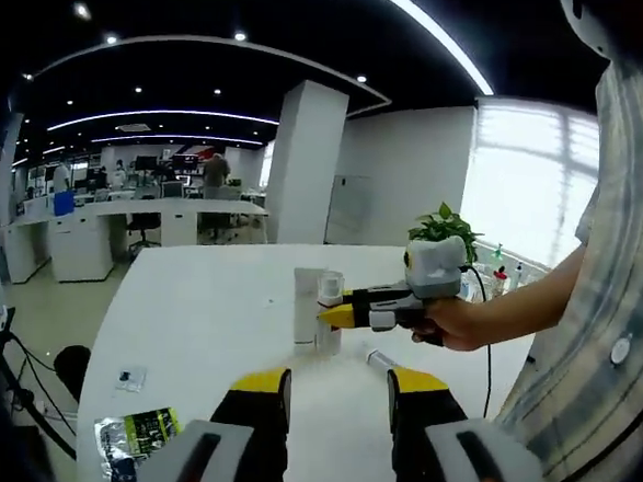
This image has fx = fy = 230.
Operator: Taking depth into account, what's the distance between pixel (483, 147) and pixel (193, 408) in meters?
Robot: 2.92 meters
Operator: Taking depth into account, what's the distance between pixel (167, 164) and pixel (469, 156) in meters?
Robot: 5.27 meters
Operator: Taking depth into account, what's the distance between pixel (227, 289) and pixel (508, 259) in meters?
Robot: 2.30 meters
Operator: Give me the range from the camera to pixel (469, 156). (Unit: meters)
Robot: 2.09 meters
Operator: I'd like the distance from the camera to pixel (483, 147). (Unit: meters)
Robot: 1.95 meters
